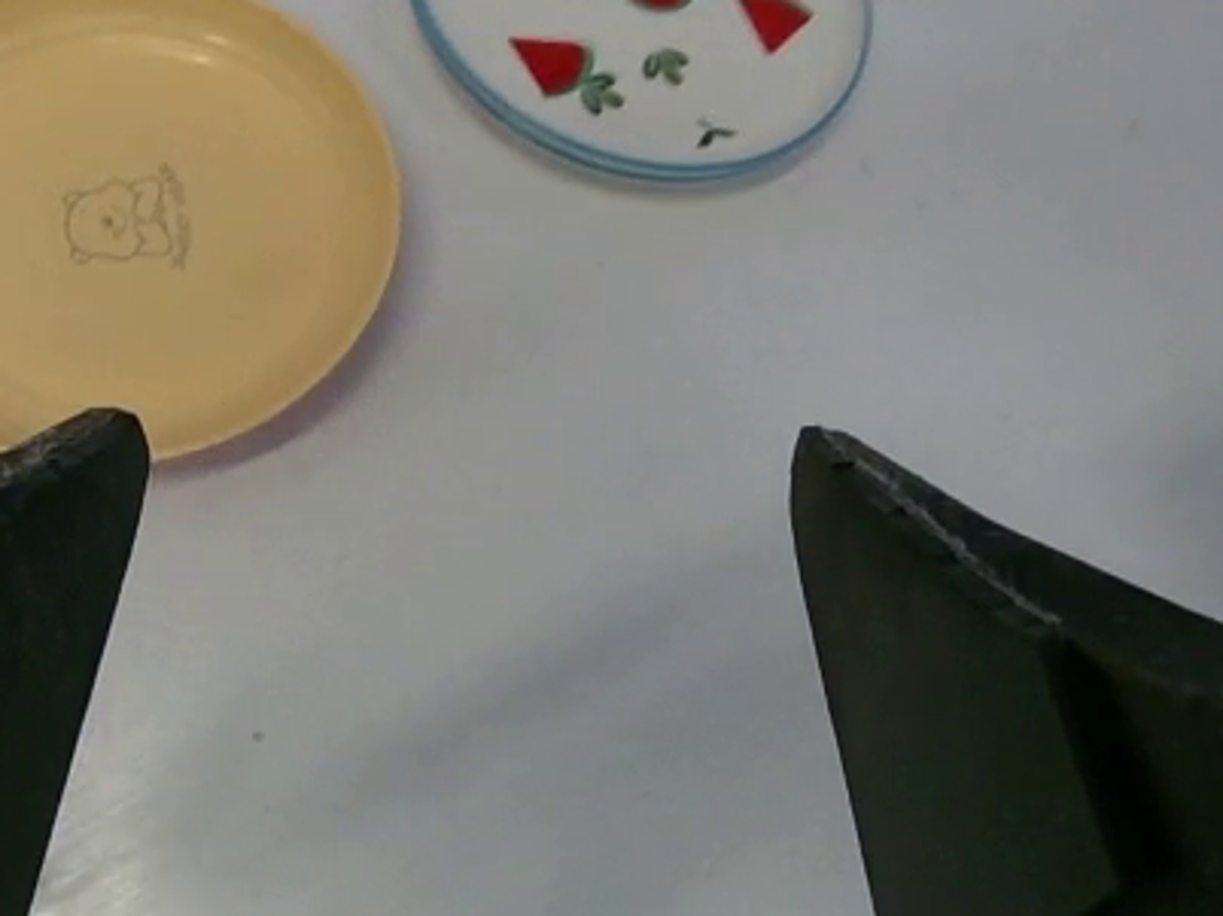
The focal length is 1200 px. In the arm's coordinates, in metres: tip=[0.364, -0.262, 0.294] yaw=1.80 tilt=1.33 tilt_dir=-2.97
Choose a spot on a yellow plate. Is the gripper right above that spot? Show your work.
Yellow plate: at (104, 190)
Spot straight below the gripper: (317, 718)
Gap right in the picture: about -0.093 m
Gap up in the picture: about 0.184 m
Picture right, in the arm's axes = (cos(yaw), sin(yaw)) = (cos(1.80), sin(1.80)) = (-0.227, 0.974)
Picture up, in the arm's axes = (-sin(yaw), cos(yaw)) = (-0.974, -0.227)
Move = gap right * picture right + gap up * picture up = -0.093 * (-0.227, 0.974) + 0.184 * (-0.974, -0.227) = (-0.158, -0.132) m
New position = tip + move = (0.364, -0.262) + (-0.158, -0.132) = (0.206, -0.394) m
Length of the move = sqrt((-0.158)^2 + (-0.132)^2) = 0.206 m
Lined up (within 0.02 m)? 0.206 >= 0.02, so no
